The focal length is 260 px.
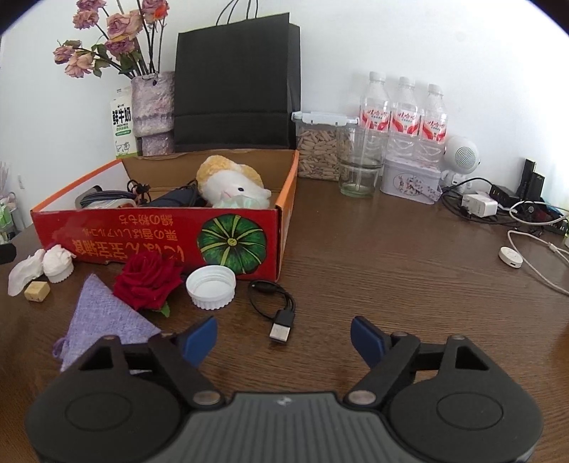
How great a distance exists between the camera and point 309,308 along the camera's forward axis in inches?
8.23

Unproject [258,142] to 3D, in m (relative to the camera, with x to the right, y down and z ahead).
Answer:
(-0.052, -0.217, 0.467)

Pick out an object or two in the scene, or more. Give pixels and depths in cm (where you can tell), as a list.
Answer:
- black USB cable (274, 303)
- purple pouch (103, 321): 15.6 cm
- tin (409, 178): 40.9 cm
- white cap (212, 287): 20.5 cm
- glass (357, 167)
- red cardboard box (160, 239): 21.5 cm

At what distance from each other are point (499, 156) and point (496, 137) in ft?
0.16

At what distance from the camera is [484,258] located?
0.28 metres

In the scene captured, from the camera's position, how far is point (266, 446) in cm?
4.1

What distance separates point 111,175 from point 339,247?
0.40m

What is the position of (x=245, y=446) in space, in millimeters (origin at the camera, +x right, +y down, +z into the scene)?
(-7, 36, 40)

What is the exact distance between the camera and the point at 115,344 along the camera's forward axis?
0.243ft

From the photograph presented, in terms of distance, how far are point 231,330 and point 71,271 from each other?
0.699 feet

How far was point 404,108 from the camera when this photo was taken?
1.374 ft

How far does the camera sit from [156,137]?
512 mm

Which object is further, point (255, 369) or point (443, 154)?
point (443, 154)

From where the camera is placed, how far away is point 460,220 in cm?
36.7

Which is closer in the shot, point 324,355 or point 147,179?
point 324,355

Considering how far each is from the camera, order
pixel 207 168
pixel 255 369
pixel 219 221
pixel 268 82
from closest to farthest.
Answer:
pixel 255 369
pixel 219 221
pixel 207 168
pixel 268 82

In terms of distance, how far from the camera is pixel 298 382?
154mm

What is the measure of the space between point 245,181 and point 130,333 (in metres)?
0.20
